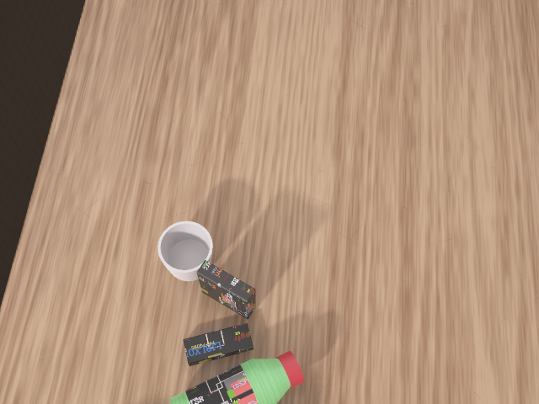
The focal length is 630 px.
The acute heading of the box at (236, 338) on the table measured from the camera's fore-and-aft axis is 72 deg.
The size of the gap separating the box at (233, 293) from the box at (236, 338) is 6 millimeters.
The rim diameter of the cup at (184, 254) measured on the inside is 46 millimeters.
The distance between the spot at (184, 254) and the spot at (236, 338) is 99 millimeters.
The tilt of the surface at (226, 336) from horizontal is 0 deg.
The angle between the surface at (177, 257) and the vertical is 90 deg.
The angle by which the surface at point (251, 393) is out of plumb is 75 deg.
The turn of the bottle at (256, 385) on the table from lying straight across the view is 26 deg.
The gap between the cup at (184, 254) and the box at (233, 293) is 4 millimeters.
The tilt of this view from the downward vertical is 24 deg.
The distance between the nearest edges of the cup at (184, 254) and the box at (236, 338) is 55 millimeters.
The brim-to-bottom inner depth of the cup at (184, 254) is 34 millimeters.
